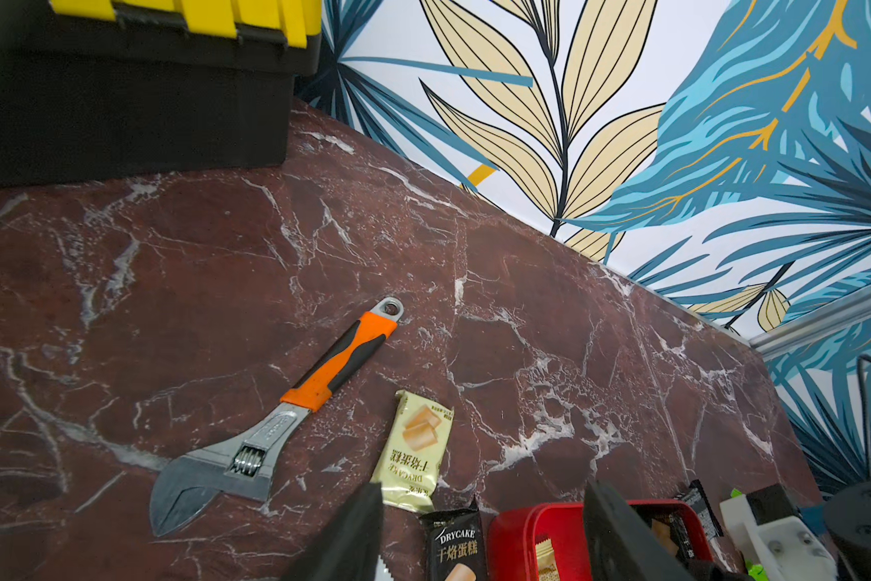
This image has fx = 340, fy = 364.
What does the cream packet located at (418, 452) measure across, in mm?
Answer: 45 mm.
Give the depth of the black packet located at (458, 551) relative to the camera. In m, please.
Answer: 0.234 m.
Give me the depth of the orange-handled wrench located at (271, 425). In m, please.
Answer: 0.226 m.
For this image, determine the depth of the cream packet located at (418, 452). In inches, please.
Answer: 10.1 in.
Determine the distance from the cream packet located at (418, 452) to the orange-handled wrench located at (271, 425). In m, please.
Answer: 0.101 m.
